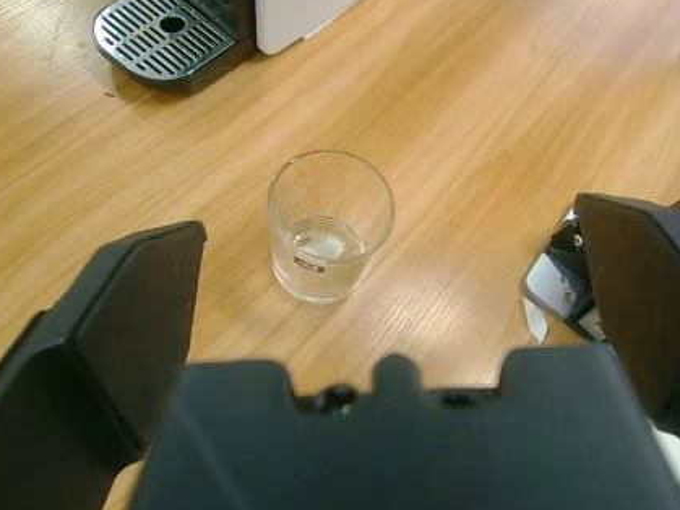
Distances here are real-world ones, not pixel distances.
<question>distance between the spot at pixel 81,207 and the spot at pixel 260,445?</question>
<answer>Looks like 13.1 inches.</answer>
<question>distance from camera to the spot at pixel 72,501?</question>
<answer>The camera is 3.2 inches from the spot at pixel 72,501.</answer>
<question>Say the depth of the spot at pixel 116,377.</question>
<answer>I'd say 3.4 inches.</answer>
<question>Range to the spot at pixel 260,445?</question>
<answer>Looks like 2.0 inches.</answer>
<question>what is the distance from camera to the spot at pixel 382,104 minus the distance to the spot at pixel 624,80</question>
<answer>Estimated -2.4 inches.</answer>
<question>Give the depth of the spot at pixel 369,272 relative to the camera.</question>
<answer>About 13.7 inches from the camera.</answer>
